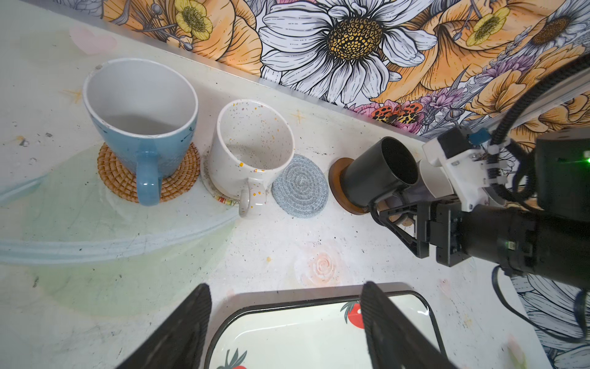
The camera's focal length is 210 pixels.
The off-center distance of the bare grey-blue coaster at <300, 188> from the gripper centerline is 0.024 metres to the right.
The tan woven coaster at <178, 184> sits 0.221 metres from the gripper's fingertips.
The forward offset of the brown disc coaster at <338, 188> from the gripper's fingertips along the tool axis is 0.266 metres.
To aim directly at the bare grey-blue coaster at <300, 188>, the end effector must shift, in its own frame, down.
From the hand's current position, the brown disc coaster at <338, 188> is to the right.
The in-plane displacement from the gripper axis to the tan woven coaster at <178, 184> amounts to 0.135 metres to the left and 0.037 metres down.
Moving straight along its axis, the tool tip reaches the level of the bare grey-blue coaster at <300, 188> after 0.237 metres.
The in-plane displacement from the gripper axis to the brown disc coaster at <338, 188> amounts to 0.096 metres to the right and 0.098 metres down.
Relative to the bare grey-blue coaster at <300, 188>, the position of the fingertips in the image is lower.
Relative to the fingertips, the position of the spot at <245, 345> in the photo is lower.
